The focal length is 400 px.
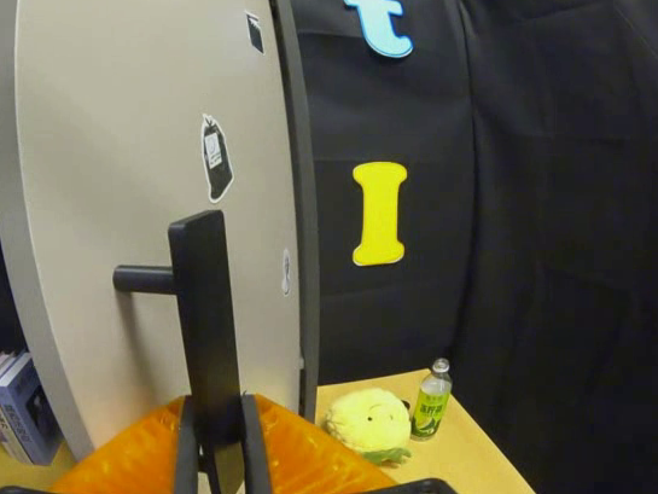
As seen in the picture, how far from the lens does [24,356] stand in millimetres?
542

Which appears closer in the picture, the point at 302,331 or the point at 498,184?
the point at 302,331

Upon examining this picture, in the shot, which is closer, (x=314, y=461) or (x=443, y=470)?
(x=314, y=461)

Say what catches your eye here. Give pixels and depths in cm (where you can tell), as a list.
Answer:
- black vertical bar handle [205,318]
- yellow plush toy [370,422]: 65.6 cm
- grey shoe cabinet door [123,149]
- small green bottle [431,399]: 68.5 cm
- wooden tabletop [485,481]: 54.4 cm

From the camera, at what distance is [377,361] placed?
1189mm

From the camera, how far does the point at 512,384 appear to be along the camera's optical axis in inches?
42.76

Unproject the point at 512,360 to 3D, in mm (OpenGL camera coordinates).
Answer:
(595, -391, -1096)

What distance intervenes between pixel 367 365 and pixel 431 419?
506mm

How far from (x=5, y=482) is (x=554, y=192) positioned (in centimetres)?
147.0

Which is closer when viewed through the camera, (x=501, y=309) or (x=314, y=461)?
(x=314, y=461)

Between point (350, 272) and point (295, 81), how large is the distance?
756mm

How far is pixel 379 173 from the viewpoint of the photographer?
105.6 centimetres

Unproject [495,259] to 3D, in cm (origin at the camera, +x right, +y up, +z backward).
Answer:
(51.7, -4.4, -114.1)

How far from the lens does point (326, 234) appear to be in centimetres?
105.1

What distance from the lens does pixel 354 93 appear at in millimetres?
995

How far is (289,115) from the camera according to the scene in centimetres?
41.0

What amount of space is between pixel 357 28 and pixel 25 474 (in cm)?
147.2

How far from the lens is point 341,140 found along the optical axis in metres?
1.010
